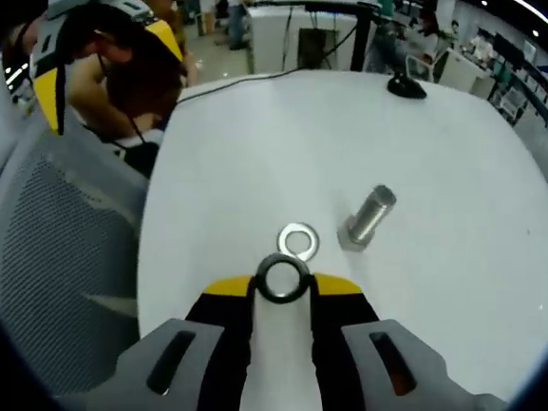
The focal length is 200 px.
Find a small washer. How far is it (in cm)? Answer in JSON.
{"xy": [292, 228], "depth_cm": 17.6}
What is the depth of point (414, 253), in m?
0.153
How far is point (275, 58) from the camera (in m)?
1.772
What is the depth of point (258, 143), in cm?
24.2
